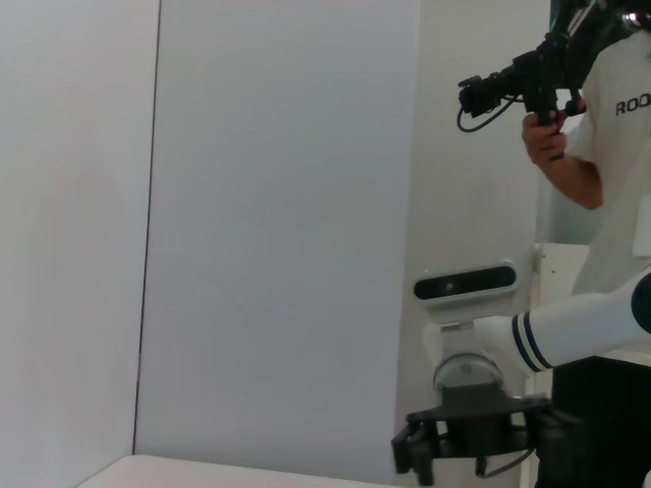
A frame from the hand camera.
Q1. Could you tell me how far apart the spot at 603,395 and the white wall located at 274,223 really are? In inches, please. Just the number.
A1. 29.3

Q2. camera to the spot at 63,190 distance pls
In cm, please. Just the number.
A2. 73.0

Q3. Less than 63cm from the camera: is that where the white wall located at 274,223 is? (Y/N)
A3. N

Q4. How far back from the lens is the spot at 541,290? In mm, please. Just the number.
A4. 1869

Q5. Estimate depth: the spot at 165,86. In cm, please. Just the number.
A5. 95.4

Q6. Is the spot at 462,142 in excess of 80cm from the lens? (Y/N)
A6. Y

